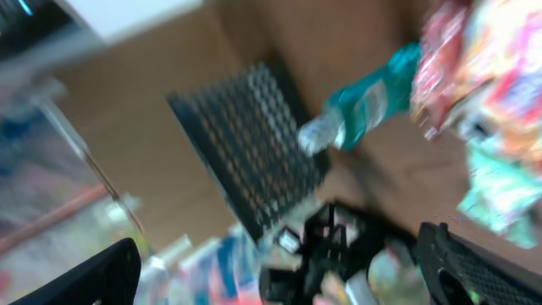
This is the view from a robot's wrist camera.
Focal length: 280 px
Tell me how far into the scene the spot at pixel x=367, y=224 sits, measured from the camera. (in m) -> Around 0.668 metres.
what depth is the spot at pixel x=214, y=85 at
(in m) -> Around 0.590 metres.
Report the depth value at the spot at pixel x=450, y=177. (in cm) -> Around 38.2 centimetres.
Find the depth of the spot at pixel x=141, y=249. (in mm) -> Around 1028 millimetres.
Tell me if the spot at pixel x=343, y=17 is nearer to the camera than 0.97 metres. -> Yes.
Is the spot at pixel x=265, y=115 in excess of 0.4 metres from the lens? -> Yes.
